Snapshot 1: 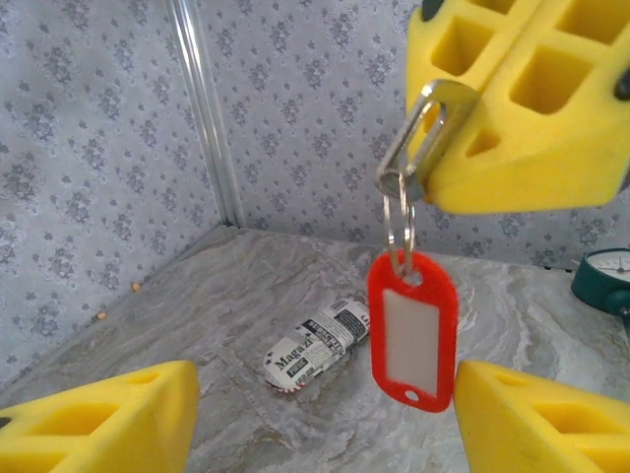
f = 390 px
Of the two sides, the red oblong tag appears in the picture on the right.
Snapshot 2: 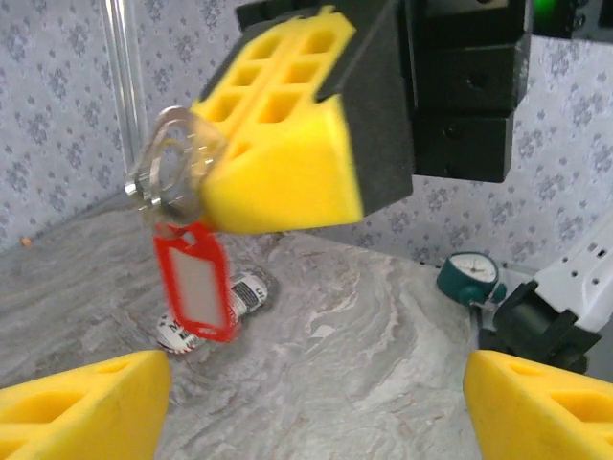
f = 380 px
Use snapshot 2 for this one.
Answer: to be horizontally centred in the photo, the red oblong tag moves right.
